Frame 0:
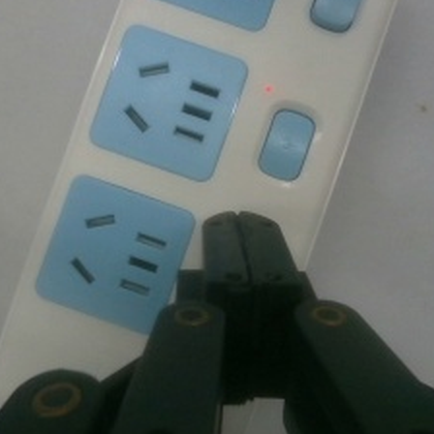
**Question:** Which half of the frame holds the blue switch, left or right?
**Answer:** right

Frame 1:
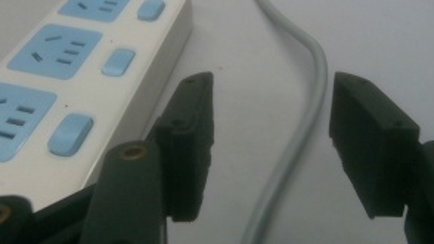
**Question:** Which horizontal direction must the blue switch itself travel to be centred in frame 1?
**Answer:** right

